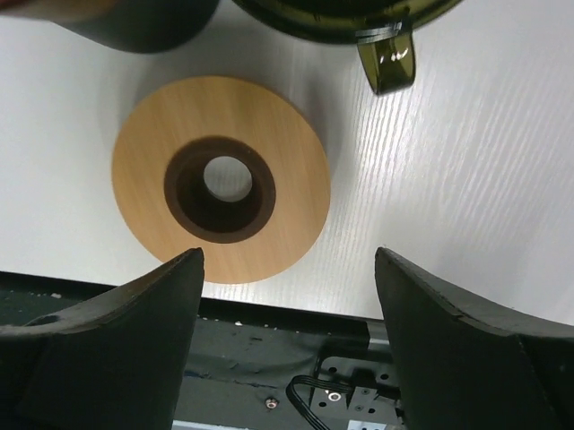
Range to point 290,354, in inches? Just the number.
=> 10.6
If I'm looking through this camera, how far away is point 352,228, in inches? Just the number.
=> 9.0
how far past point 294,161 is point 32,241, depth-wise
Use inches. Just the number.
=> 2.1
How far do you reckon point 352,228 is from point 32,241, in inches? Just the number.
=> 8.7
